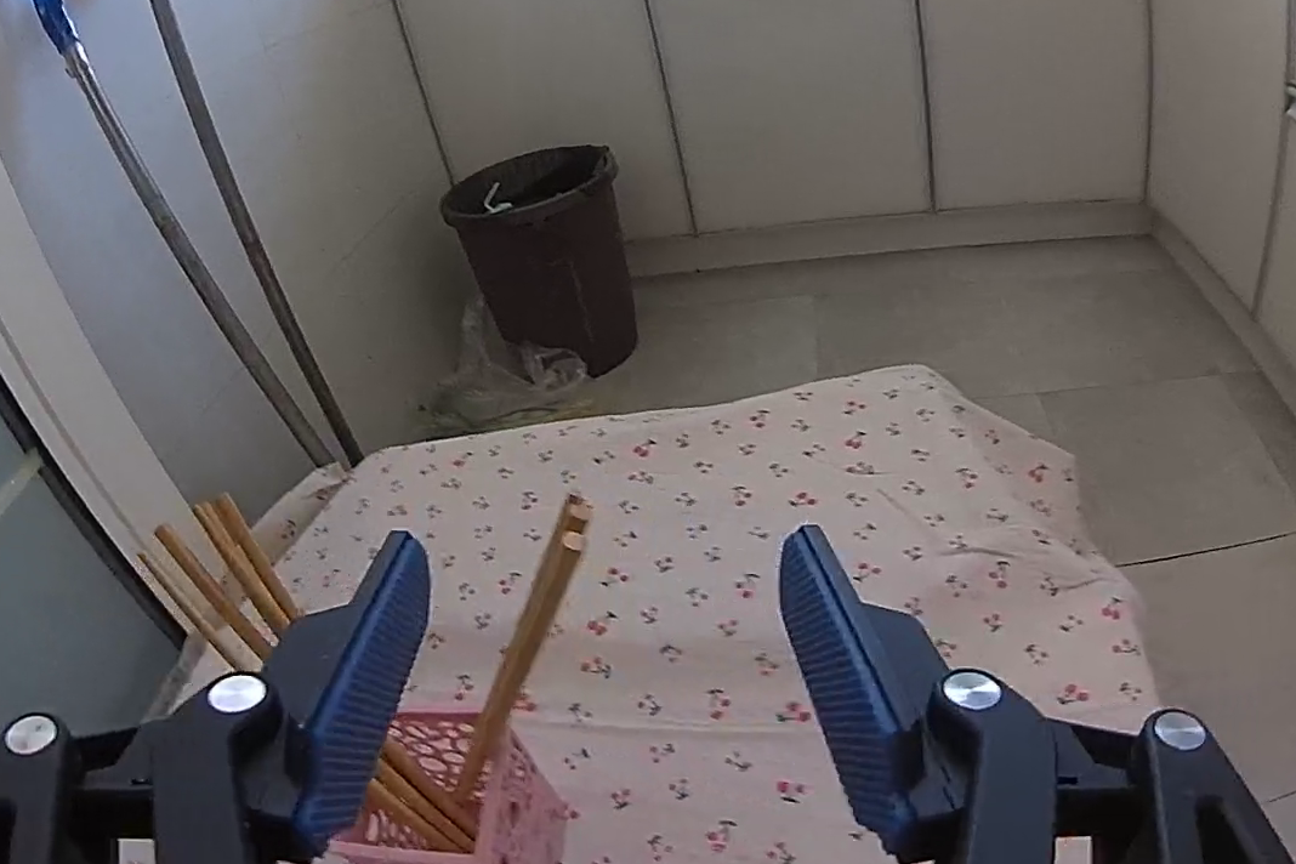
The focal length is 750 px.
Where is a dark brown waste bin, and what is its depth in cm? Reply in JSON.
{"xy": [535, 219], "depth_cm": 95.6}
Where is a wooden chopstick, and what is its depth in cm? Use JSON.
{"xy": [226, 504], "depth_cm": 29.1}
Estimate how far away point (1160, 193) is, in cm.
96.0
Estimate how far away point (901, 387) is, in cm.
52.9
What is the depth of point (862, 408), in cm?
52.1
